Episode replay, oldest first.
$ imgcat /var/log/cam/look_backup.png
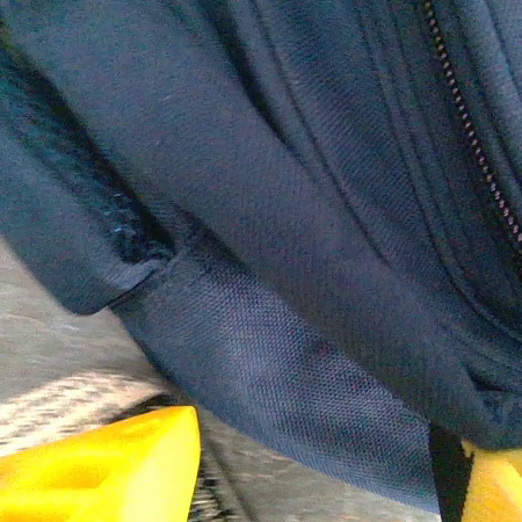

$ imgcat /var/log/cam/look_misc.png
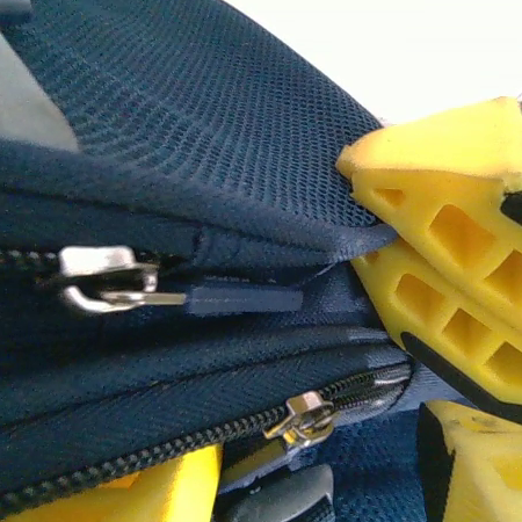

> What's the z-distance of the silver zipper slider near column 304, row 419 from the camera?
86 mm
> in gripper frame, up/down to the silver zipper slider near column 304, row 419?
7 mm up
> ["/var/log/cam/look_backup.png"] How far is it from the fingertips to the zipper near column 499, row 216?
55 mm
